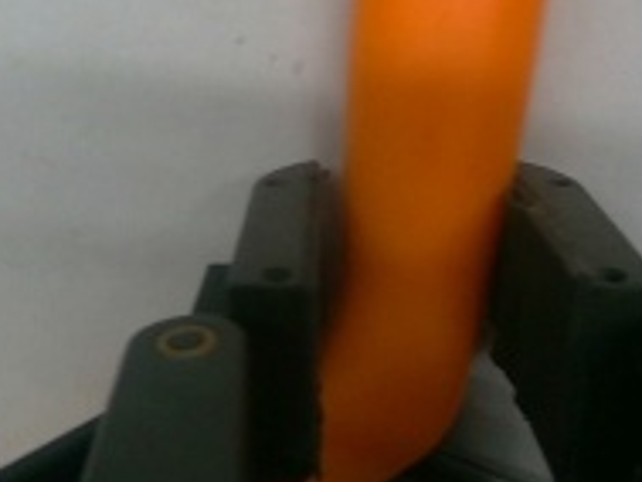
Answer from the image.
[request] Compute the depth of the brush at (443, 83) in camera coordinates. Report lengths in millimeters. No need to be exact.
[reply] Maybe 80 millimeters.
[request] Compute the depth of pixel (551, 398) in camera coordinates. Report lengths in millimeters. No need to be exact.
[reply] Maybe 76 millimeters.
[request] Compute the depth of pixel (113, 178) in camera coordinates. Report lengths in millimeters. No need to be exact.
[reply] Maybe 109 millimeters.
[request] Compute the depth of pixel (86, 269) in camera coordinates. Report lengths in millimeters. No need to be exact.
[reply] Maybe 112 millimeters.
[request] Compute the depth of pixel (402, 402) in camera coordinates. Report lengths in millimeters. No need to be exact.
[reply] Maybe 92 millimeters.
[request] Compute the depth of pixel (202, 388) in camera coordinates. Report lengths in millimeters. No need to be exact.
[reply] Maybe 64 millimeters.
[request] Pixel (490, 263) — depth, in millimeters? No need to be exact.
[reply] Roughly 89 millimeters.
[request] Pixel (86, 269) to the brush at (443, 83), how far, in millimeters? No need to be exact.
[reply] Just about 61 millimeters.
